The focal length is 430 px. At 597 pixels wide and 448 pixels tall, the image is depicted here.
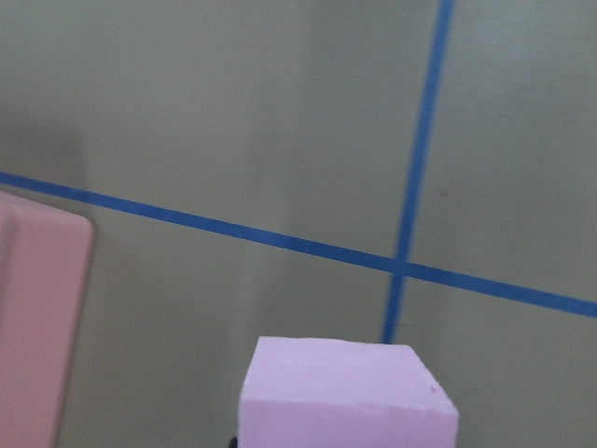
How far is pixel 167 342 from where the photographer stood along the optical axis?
356 mm

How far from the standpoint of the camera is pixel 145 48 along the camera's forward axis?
36.8cm

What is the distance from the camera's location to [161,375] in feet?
1.167

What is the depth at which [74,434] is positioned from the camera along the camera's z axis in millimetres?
370

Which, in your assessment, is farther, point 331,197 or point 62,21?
point 62,21

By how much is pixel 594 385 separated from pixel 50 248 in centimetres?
38.7

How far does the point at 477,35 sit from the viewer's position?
1.002ft

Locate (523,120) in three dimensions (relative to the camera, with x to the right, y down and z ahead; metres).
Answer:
(0.156, -0.070, 0.297)

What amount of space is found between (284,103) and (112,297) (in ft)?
0.714

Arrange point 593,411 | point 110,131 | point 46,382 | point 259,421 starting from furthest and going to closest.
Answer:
1. point 110,131
2. point 46,382
3. point 593,411
4. point 259,421

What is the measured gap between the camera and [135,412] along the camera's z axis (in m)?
0.360

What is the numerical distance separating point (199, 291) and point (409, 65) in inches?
9.41

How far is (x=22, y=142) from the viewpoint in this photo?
39.5cm

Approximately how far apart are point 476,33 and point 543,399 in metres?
0.258

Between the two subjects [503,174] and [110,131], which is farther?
[110,131]

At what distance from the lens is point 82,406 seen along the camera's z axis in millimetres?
369

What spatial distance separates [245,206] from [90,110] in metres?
0.169

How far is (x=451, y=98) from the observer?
309 mm

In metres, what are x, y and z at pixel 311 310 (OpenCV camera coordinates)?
(0.009, 0.067, 0.329)

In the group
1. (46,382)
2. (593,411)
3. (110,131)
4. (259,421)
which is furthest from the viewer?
(110,131)

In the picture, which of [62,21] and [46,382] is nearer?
[46,382]

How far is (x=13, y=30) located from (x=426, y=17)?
37.2 centimetres

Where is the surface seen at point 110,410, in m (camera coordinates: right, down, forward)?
(-0.159, 0.159, 0.364)
